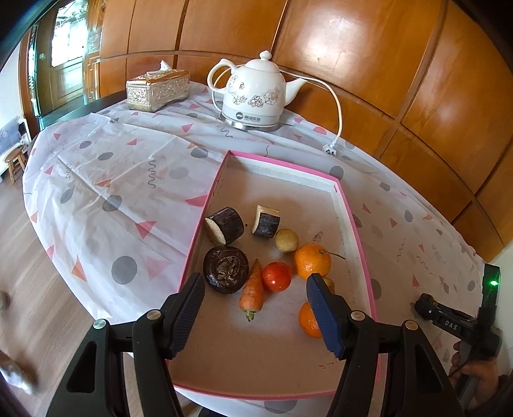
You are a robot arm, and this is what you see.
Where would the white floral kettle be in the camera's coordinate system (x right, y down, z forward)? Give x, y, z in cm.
(0.5, -27.5, 35.3)
